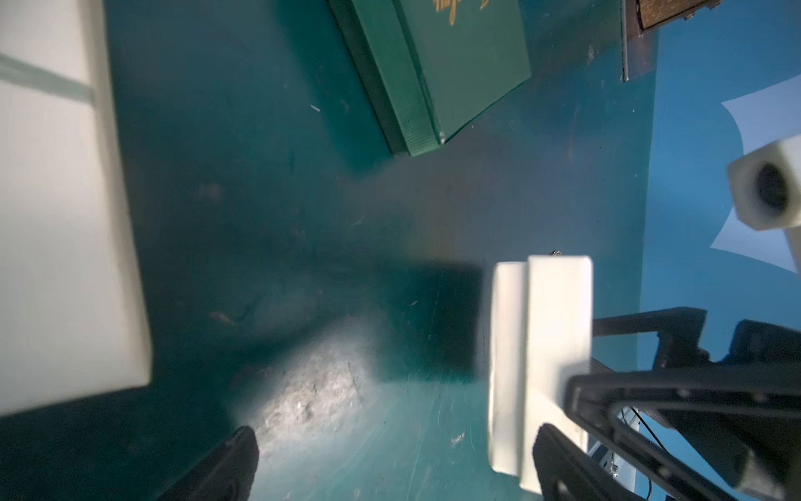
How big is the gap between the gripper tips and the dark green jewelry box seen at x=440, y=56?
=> The gap is 0.125 meters.
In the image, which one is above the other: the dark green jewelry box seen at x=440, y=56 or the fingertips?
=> In the image, the dark green jewelry box seen at x=440, y=56 is above the fingertips.
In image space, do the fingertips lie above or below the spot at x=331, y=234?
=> The fingertips appear below the spot at x=331, y=234 in the shot.
